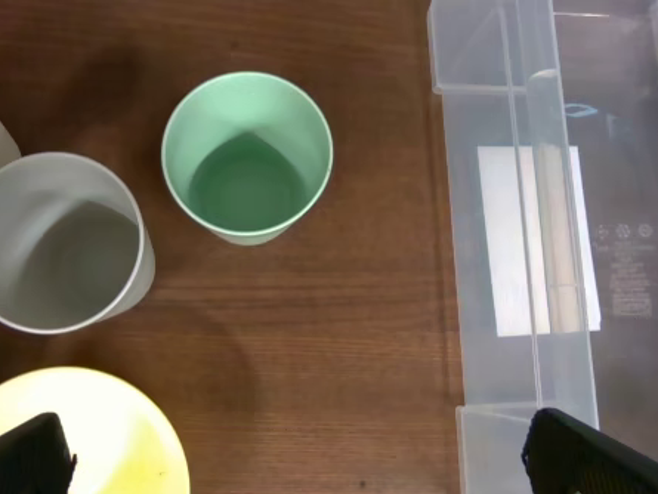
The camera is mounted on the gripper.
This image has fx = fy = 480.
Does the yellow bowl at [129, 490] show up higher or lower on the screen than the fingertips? lower
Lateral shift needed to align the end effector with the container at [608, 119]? right by 0.213 meters
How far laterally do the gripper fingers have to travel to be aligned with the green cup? left by 0.034 meters
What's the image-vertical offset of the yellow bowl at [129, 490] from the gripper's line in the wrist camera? down by 0.158 meters
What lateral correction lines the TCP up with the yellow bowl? left by 0.097 meters
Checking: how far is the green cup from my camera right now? 0.295 meters
